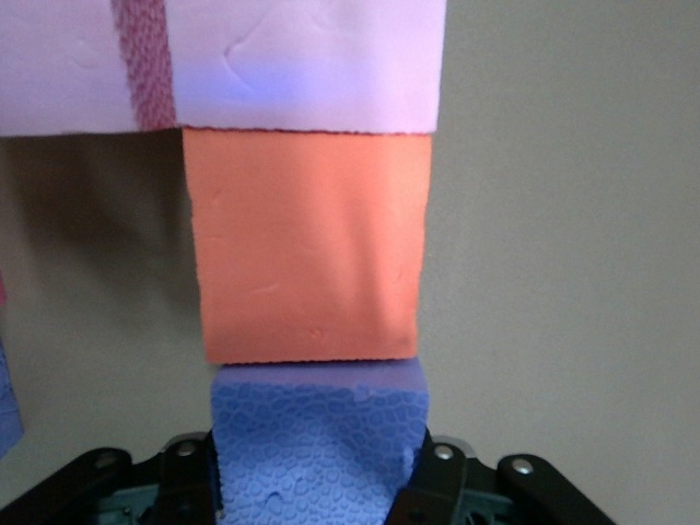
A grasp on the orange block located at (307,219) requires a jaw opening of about 5.7 centimeters.
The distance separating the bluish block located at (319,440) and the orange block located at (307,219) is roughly 5.8 centimeters.
